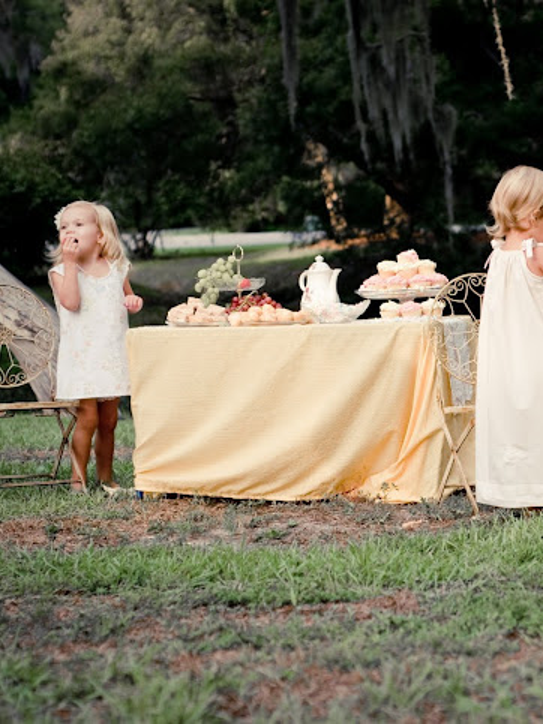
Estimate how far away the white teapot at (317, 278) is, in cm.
647.7
